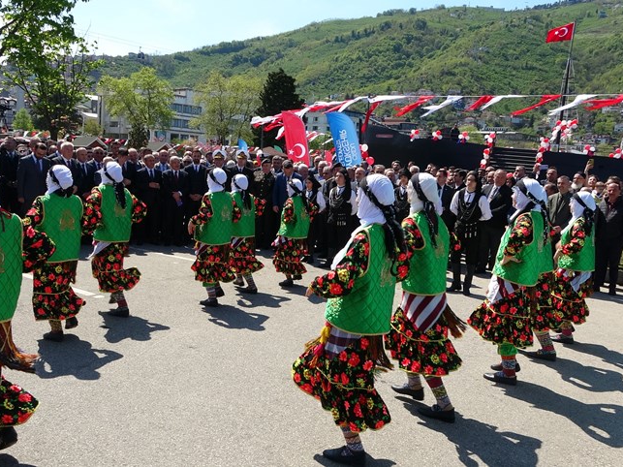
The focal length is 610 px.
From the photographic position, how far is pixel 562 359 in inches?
279

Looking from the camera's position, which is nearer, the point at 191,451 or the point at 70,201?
the point at 191,451

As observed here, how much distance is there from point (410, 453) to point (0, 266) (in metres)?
3.15

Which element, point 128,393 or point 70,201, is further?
point 70,201

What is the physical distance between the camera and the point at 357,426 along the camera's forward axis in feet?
13.5

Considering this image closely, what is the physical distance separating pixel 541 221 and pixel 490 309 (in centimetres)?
105

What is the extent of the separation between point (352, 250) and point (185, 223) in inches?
393

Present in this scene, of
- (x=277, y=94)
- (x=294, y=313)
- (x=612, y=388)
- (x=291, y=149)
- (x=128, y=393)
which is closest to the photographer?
(x=128, y=393)

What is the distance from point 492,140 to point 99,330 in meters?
16.3

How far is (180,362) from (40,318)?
5.15 ft

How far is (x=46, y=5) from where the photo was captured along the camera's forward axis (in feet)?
60.5

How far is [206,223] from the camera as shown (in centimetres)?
841

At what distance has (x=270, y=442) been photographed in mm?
4439

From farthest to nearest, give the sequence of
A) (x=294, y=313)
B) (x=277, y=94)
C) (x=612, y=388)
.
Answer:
1. (x=277, y=94)
2. (x=294, y=313)
3. (x=612, y=388)

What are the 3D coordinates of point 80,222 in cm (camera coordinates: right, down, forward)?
(-265, -13, 696)

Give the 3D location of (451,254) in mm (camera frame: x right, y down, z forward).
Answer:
(2312, 343, 10117)

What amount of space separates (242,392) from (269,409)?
39 centimetres

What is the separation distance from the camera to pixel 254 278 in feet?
34.8

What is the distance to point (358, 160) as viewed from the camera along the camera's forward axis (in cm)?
1590

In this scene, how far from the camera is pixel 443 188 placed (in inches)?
473

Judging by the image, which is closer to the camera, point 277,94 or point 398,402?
point 398,402

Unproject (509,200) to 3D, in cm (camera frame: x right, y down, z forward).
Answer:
(350, -59, 1091)

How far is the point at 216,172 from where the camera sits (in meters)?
8.31
